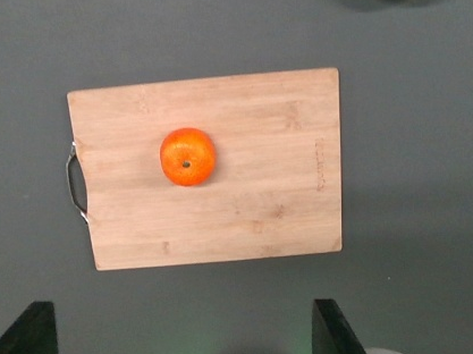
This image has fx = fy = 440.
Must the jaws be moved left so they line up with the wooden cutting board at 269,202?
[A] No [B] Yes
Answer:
[A]
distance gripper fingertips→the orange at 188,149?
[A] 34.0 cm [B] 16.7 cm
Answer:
[A]
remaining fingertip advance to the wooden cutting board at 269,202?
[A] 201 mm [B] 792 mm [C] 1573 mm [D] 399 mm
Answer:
[D]
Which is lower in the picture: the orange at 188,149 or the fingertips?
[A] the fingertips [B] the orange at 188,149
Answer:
[A]
